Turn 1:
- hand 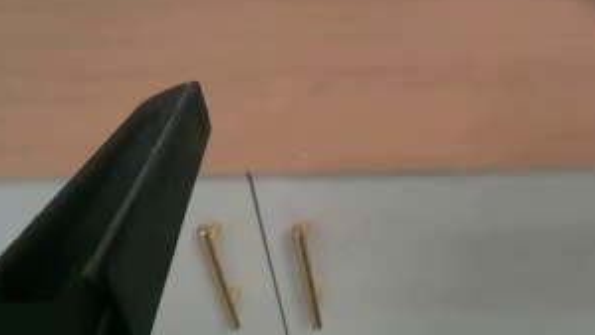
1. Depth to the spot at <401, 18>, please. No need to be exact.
Approximately 0.64 metres.
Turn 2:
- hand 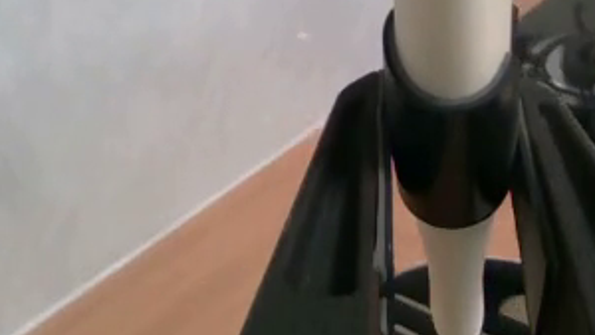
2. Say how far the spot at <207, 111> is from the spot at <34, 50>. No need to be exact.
Approximately 0.19 metres.
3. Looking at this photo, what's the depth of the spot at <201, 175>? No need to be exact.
Approximately 0.76 metres.
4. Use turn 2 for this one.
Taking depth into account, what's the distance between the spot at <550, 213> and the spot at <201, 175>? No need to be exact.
Approximately 0.68 metres.
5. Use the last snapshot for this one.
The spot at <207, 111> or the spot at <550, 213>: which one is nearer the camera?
The spot at <550, 213>.
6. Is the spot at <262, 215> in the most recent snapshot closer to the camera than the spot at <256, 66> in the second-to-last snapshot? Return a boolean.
False
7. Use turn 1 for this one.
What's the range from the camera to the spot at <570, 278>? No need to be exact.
Approximately 0.60 metres.
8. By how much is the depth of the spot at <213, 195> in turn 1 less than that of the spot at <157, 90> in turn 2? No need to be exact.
0.13 metres.
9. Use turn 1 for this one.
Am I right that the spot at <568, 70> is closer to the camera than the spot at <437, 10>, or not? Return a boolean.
True
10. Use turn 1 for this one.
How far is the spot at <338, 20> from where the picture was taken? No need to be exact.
Approximately 0.65 metres.
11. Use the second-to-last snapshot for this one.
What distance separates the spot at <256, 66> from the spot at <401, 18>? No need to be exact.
Approximately 0.16 metres.
